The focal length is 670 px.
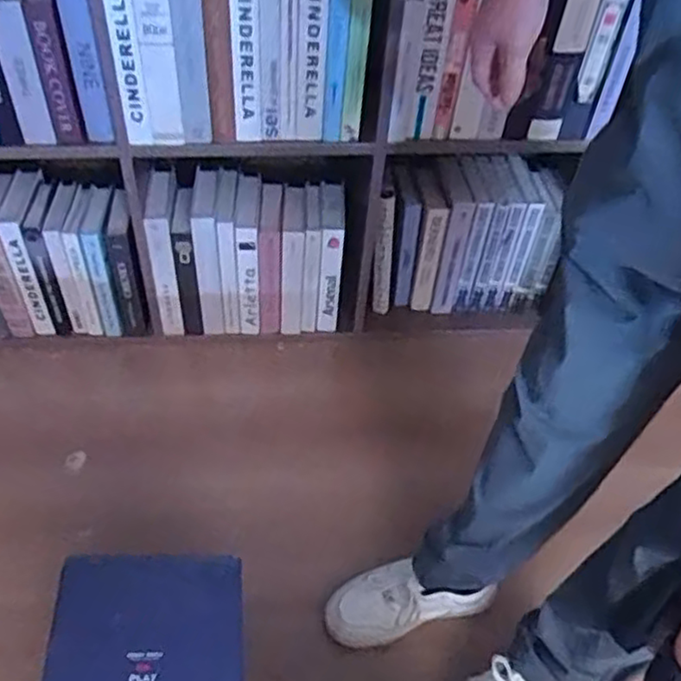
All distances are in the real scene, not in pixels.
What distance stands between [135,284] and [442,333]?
0.62 m

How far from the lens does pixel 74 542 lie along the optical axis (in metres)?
1.04

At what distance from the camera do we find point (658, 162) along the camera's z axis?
52.3 centimetres

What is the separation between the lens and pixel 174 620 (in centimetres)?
59.5

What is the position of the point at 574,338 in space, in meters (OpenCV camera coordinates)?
(0.220, 0.003, 0.668)

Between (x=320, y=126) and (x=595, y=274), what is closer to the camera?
(x=595, y=274)

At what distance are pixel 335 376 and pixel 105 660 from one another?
886 millimetres

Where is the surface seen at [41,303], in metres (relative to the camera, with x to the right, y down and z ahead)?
(-0.573, -0.065, 1.260)

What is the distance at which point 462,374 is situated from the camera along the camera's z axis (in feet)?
4.55

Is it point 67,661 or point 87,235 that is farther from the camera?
point 87,235

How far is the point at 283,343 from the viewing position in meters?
1.37

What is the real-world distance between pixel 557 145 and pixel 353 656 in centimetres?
85.4

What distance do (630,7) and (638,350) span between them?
58.5 centimetres

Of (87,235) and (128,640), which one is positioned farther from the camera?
(87,235)

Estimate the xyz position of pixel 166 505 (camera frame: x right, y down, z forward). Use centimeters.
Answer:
(-31.4, 29.9, 116.1)

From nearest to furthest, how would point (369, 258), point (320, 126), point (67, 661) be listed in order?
point (67, 661)
point (320, 126)
point (369, 258)

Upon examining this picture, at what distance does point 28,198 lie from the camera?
3.976ft

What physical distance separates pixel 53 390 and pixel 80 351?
0.10 m

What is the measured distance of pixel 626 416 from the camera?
0.74m

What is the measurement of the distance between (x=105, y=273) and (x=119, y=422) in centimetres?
28.0

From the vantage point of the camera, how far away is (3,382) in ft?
4.07

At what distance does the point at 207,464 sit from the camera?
1.25 metres

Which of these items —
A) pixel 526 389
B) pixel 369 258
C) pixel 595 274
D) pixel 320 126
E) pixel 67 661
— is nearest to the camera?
pixel 67 661
